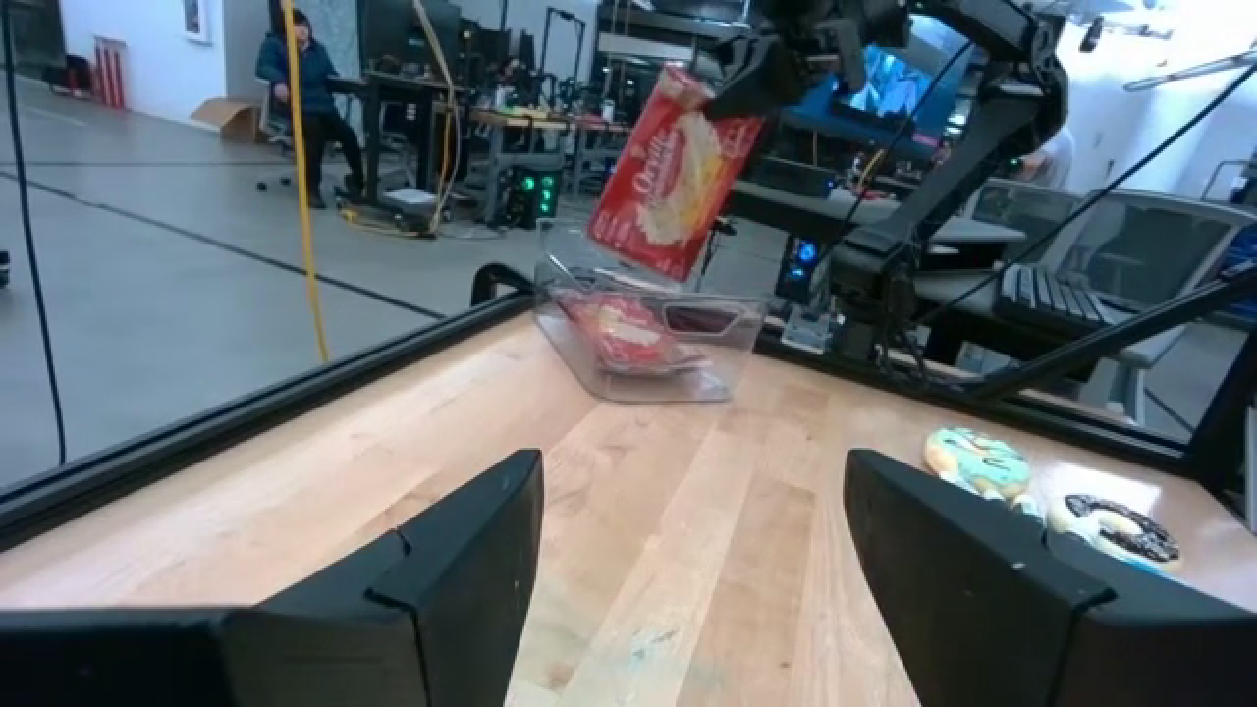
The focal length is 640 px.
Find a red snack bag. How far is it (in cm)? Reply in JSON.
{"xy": [682, 158], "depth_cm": 52.8}
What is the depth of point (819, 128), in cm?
112.9
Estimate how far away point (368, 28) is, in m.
4.282
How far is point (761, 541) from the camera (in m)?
0.405
